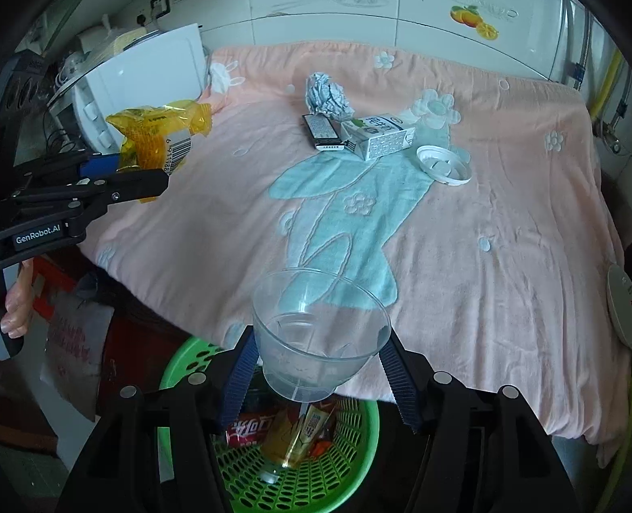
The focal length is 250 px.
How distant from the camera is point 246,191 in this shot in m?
0.32

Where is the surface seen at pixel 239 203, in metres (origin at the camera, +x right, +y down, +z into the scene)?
(-0.098, -0.069, 0.303)

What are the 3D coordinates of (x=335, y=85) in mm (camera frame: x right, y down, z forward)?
(32, -286, 343)

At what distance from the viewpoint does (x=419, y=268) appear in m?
0.24

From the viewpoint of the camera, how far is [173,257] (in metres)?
0.26

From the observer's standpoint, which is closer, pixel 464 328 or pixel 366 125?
pixel 464 328

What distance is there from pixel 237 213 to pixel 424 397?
27.8 centimetres

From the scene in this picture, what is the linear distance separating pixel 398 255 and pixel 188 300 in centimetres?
22.3

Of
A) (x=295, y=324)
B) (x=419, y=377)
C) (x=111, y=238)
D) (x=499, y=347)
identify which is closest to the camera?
(x=419, y=377)

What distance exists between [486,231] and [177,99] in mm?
634

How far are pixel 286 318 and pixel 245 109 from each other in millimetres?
510

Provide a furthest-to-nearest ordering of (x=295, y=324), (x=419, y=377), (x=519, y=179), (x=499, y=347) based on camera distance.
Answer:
(x=519, y=179) > (x=499, y=347) > (x=295, y=324) > (x=419, y=377)

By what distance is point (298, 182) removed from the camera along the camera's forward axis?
32.0 centimetres

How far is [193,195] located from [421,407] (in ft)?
1.16

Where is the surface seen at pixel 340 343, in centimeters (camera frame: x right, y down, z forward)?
(1.4, 4.9, 13.5)

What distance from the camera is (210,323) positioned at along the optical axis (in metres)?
0.21

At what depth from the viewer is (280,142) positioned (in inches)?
14.98

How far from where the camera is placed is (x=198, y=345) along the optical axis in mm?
277

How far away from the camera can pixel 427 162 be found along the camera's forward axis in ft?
1.14

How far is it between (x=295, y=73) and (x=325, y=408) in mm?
633

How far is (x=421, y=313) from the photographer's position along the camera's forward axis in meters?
0.22

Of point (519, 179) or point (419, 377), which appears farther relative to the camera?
point (519, 179)

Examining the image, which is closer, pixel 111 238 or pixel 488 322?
pixel 488 322
